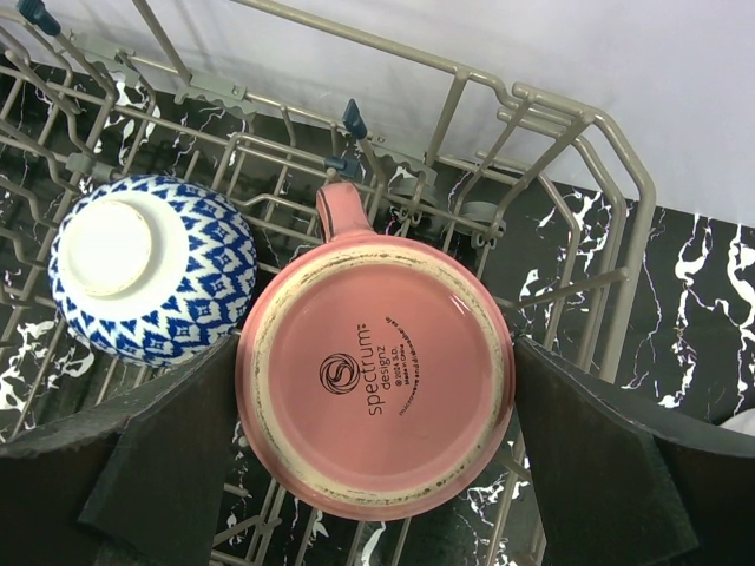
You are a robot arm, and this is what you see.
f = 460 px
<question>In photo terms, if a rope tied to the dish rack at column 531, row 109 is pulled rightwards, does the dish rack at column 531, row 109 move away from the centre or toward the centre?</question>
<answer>away from the centre</answer>
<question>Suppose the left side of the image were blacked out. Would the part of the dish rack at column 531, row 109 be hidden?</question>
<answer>no</answer>
